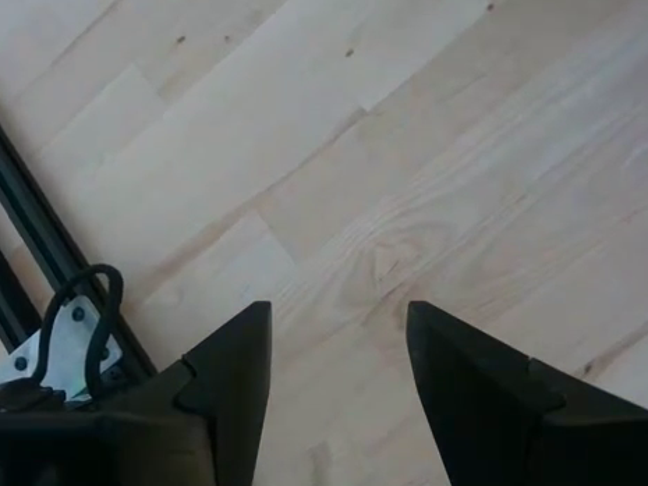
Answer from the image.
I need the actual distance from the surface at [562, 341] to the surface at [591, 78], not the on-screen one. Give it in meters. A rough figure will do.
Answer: Just about 0.15 m.
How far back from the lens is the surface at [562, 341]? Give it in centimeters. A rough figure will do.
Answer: 25 cm from the camera.
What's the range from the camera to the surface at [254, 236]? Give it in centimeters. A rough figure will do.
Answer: About 28 cm.
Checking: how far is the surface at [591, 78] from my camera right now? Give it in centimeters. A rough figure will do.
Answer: The depth is 26 cm.
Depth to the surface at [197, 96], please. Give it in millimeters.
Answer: Maybe 298 mm.
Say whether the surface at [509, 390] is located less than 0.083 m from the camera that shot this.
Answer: Yes
